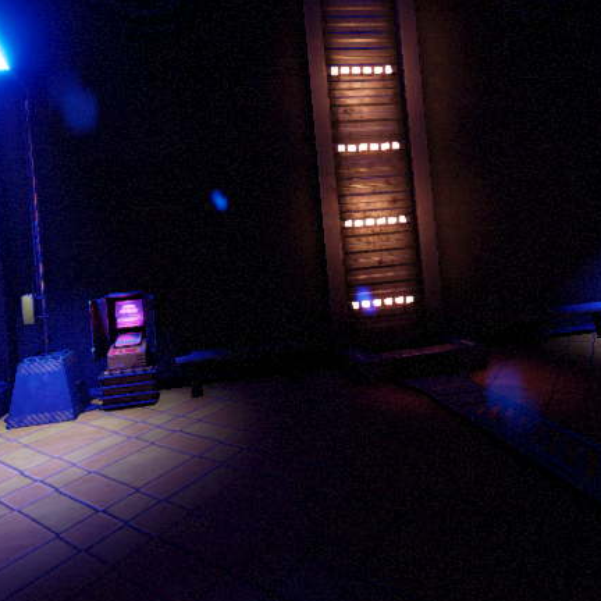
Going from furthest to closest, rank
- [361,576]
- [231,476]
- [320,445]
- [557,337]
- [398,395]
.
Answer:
1. [557,337]
2. [398,395]
3. [320,445]
4. [231,476]
5. [361,576]

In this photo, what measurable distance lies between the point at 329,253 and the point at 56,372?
5473 mm

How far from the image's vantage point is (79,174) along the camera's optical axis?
8.54 m

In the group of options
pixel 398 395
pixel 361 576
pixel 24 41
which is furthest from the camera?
pixel 24 41

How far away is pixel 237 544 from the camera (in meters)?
4.13

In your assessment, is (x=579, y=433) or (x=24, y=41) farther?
(x=24, y=41)

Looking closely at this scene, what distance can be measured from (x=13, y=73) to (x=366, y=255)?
7303 millimetres

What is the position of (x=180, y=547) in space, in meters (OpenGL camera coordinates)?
(-1.06, -2.11, -4.15)

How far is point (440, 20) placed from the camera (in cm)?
968

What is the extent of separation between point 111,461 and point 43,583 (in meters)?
2.15

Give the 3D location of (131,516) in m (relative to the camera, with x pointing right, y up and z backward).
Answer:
(-1.69, -2.10, -4.66)

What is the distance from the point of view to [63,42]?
26.9 feet

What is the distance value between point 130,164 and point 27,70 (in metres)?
2.71

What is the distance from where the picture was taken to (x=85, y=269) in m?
8.77

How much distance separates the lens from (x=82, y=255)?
8.73m

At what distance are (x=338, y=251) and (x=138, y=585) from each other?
22.3 feet

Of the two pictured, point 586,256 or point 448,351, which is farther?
point 586,256

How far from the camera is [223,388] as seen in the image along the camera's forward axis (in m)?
8.63

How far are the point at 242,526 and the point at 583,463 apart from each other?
11.3 feet

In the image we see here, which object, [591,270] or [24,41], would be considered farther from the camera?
[591,270]

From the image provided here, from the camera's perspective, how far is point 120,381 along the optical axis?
782cm

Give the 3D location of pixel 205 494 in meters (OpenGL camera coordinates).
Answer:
(-1.02, -2.00, -4.97)

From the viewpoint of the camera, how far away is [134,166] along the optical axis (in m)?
8.72
